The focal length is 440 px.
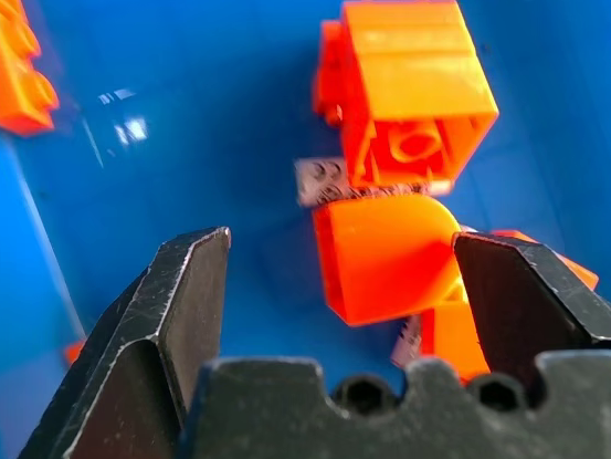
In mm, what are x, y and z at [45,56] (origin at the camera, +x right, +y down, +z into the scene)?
(-78, -52, 131)

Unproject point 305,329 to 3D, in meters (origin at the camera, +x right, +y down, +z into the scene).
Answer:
(0.000, 0.031, 0.134)

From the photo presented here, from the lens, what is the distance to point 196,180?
13.4 cm

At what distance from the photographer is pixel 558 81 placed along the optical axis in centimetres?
14.7

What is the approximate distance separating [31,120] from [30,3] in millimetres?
40

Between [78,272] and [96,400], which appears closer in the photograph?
[96,400]

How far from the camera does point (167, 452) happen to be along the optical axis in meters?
0.068

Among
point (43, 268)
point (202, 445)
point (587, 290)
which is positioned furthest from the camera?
point (43, 268)

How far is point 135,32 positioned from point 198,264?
9.5cm

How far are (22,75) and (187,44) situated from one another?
47 mm

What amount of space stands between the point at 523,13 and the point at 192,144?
119 mm

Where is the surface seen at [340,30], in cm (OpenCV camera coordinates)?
(1.0, -5.4, 11.9)

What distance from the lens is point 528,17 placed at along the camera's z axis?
5.79 inches

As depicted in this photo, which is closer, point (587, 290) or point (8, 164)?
point (587, 290)

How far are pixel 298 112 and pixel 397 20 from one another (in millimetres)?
42

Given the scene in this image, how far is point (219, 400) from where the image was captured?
0.169 ft

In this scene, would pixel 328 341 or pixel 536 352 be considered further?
pixel 328 341

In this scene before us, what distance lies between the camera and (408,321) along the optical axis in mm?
134

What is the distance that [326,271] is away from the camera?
117mm

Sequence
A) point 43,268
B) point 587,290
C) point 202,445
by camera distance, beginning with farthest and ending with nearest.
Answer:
point 43,268 → point 587,290 → point 202,445

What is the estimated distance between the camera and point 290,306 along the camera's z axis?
134mm

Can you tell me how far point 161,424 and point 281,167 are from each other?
0.086 m

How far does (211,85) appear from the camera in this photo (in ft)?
0.453
